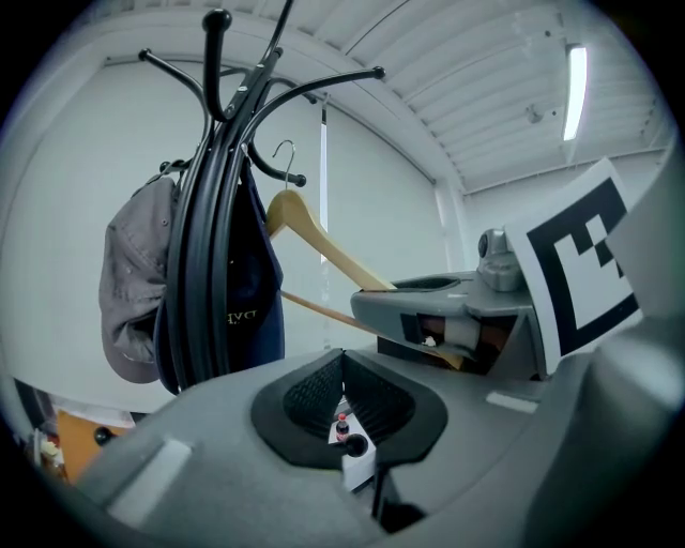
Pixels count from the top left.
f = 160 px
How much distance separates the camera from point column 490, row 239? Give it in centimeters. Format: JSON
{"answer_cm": 8.3}

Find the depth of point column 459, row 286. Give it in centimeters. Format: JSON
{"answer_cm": 9.2}

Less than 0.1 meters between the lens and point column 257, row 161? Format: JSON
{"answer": false}

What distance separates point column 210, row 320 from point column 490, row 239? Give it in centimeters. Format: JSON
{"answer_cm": 21.9}

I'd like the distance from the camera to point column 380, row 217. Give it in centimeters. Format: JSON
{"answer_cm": 103.7}

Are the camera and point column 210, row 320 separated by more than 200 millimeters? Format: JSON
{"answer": false}

